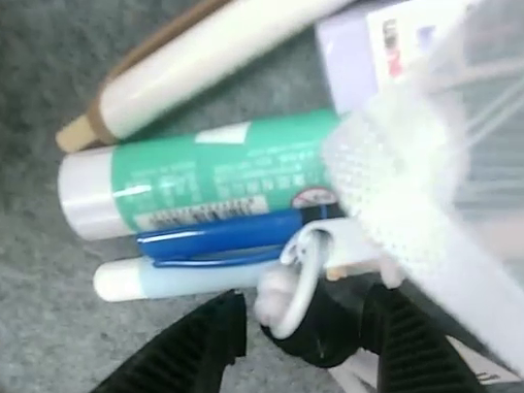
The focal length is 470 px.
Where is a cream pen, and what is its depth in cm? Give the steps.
Pixel: (215, 61)
Edges: (174, 20), (213, 85)
Size in the image = √((213 - 174)² + (85 - 20)²) = 76 px
True size ≈ 1.4 cm
Depth = focal length × true size / size in the image = 470 × 1.4 / 76 = 8.7 cm
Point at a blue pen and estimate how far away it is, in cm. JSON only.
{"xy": [215, 241], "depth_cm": 10.6}
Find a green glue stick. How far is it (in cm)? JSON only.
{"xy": [206, 186], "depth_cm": 9.2}
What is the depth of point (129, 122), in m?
0.095
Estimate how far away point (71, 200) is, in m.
0.094
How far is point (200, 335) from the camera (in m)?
0.114
